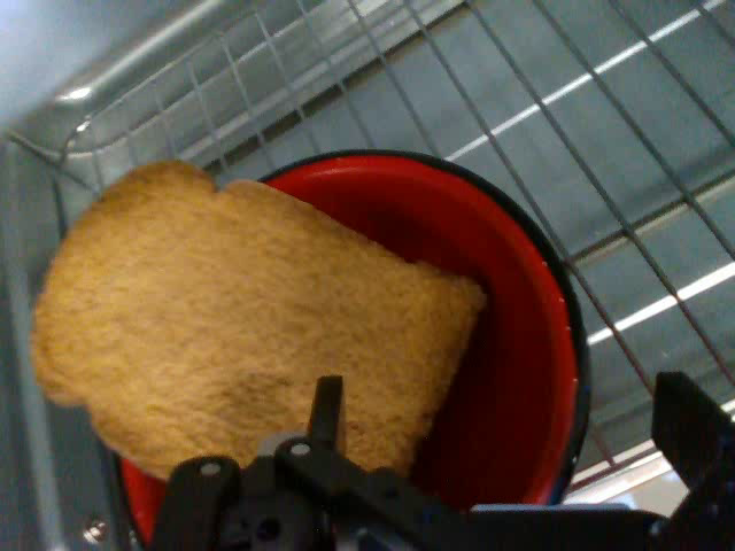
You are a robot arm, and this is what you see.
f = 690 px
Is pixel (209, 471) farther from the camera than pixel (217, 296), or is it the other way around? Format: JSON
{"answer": "pixel (217, 296)"}
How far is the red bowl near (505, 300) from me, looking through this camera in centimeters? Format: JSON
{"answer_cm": 22.1}
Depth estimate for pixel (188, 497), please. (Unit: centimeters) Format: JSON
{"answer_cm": 11.7}
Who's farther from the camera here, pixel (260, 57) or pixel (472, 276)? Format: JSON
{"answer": "pixel (260, 57)"}
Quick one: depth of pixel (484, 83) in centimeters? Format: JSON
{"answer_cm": 33.3}
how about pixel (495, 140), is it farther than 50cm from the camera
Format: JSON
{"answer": false}
